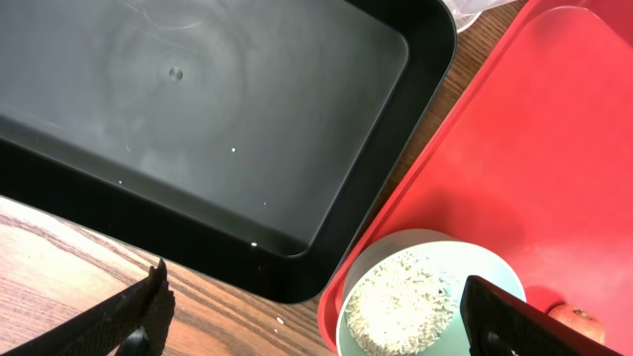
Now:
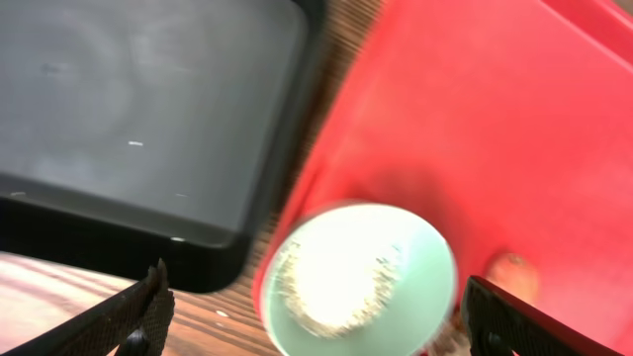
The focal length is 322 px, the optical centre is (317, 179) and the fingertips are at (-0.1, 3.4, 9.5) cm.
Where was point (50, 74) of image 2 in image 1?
[172, 79]
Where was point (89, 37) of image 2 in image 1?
[212, 47]
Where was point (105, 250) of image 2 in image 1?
[190, 247]
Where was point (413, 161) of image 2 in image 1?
[493, 199]
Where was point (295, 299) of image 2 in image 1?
[358, 319]
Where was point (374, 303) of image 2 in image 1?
[430, 333]
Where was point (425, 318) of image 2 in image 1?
out of view
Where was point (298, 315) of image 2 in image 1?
[358, 335]
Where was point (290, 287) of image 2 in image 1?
[355, 306]
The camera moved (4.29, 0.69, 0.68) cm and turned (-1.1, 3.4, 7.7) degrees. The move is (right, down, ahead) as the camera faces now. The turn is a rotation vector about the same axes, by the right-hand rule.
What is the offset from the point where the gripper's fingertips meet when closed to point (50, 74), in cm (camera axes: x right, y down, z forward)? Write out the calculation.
Same point in image 1: (172, 79)
Lens distortion: small
Corrected for the turn = (172, 79) rotated by (1.1, -3.4, -7.7) degrees = (134, 91)
Disparity in x = 134 - 50 = 84 px
Pixels from centre = 134 - 317 = -183 px
Depth = (focal length · move right - pixels from centre · move ahead) / disparity = (322 · 4.29 - (-183) · 0.68) / 84 = (1381.38 - (-124.44)) / 84 = 1505.82 / 84 = 17.9 cm
Right of the camera ≈ -15.0 cm
Down from the camera ≈ -5.9 cm
Offset = (right, down, depth) - fingertips = (-15.0, -5.9, 17.9) - (-0.1, 3.4, 9.5) = (-14.9, -9.3, 8.4) cm
Between the fingers? no
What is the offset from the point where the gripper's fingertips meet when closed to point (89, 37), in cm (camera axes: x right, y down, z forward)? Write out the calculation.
Same point in image 1: (212, 47)
Lens distortion: small
Corrected for the turn = (212, 47) rotated by (1.1, -3.4, -7.7) degrees = (172, 54)
Disparity in x = 172 - 89 = 83 px
Pixels from centre = 172 - 317 = -145 px
Depth = (focal length · move right - pixels from centre · move ahead) / disparity = (322 · 4.29 - (-145) · 0.68) / 83 = (1381.38 - (-98.6)) / 83 = 1479.98 / 83 = 17.8 cm
Right of the camera ≈ -12.8 cm
Down from the camera ≈ -8.0 cm
Offset = (right, down, depth) - fingertips = (-12.8, -8.0, 17.8) - (-0.1, 3.4, 9.5) = (-12.7, -11.4, 8.3) cm
Between the fingers? no
